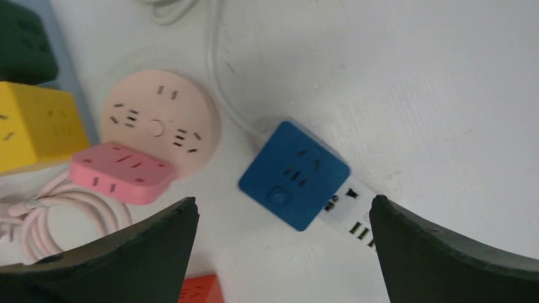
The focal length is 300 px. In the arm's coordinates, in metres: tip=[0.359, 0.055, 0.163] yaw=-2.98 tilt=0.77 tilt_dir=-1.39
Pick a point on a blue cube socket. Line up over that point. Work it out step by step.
Blue cube socket: pixel (294, 175)
Spot straight below the gripper: (284, 179)
Error right in the picture ~ 0.008 m
Error up in the picture ~ 0.003 m
Picture right, in the arm's axes = (cos(yaw), sin(yaw)) = (cos(-2.98), sin(-2.98)) = (-0.987, -0.161)
Picture up, in the arm's axes = (-sin(yaw), cos(yaw)) = (0.161, -0.987)
Move = error right * picture right + error up * picture up = 0.008 * (-0.987, -0.161) + 0.003 * (0.161, -0.987) = (-0.007, -0.004) m
Goal = tip + move = (0.359, 0.055) + (-0.007, -0.004) = (0.352, 0.051) m
Distance to move = sqrt((-0.007)**2 + (-0.004)**2) = 0.008 m
Lined up to begin with (within 0.02 m)? 0.008 < 0.02, so yes
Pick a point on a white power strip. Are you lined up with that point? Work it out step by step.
White power strip: pixel (351, 216)
Spot straight below the gripper: (284, 179)
Error right in the picture ~ 0.067 m
Error up in the picture ~ -0.051 m
Picture right, in the arm's axes = (cos(yaw), sin(yaw)) = (cos(-2.98), sin(-2.98)) = (-0.987, -0.161)
Picture up, in the arm's axes = (-sin(yaw), cos(yaw)) = (0.161, -0.987)
Move = error right * picture right + error up * picture up = 0.067 * (-0.987, -0.161) + (-0.051) * (0.161, -0.987) = (-0.074, 0.040) m
Goal = tip + move = (0.359, 0.055) + (-0.074, 0.040) = (0.285, 0.095) m
Distance to move = sqrt((-0.074)**2 + 0.040**2) = 0.084 m
Lined up (within 0.02 m)? 0.084 >= 0.02, so no
